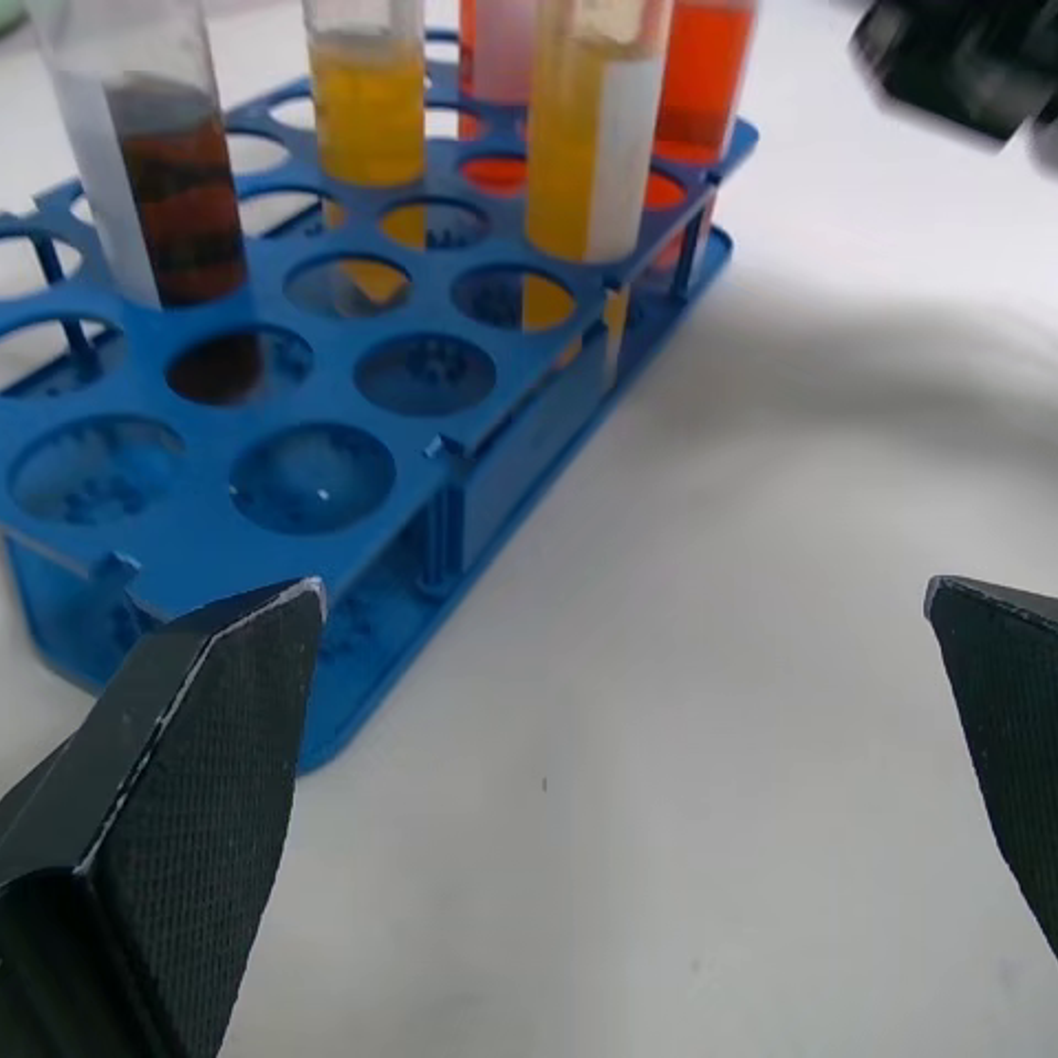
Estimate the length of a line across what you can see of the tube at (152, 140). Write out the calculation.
True size ≈ 2.9 cm
Endpoints: (78, 163), (221, 119)
Apparent size = √((221 - 78)² + (163 - 119)²) = 150 px
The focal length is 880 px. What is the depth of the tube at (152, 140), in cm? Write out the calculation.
Distance = focal length · true size / apparent size = 880 · 2.9 / 150 = 17.0 cm
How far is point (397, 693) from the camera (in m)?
0.174
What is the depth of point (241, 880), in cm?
7.6
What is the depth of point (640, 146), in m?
0.201
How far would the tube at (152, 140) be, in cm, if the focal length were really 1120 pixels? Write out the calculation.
Distance = focal length · true size / apparent size = 1120 · 2.9 / 150 = 21.7 cm
